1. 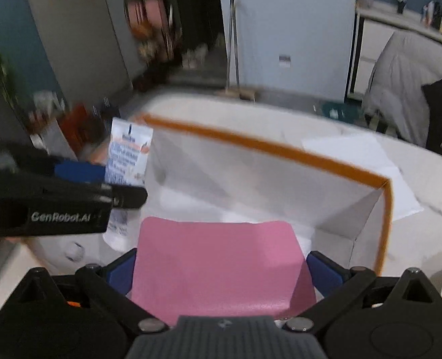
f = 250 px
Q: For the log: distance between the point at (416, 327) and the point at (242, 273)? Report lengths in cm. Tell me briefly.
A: 8.5cm or so.
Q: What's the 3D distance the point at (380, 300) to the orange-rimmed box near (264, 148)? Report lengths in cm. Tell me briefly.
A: Around 18.4cm, point to point.
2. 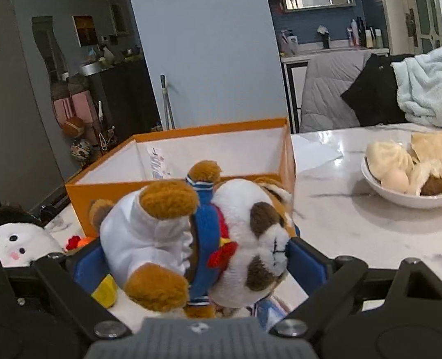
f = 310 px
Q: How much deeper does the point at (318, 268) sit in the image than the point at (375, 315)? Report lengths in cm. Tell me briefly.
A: That's about 4.6cm.
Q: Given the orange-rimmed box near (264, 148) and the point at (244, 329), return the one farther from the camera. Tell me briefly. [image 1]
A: I think the orange-rimmed box near (264, 148).
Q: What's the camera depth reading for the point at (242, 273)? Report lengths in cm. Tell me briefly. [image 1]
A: That's 11.4cm.
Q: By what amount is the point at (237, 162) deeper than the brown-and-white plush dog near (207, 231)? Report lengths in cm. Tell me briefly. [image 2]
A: 41.3cm farther.
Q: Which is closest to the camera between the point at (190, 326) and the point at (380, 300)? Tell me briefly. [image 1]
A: It looks like the point at (190, 326) is nearer.
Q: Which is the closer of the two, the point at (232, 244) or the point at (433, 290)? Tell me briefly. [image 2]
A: Should be the point at (433, 290).
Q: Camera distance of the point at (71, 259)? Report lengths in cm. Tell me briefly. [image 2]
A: The camera is 9.8cm from the point at (71, 259).
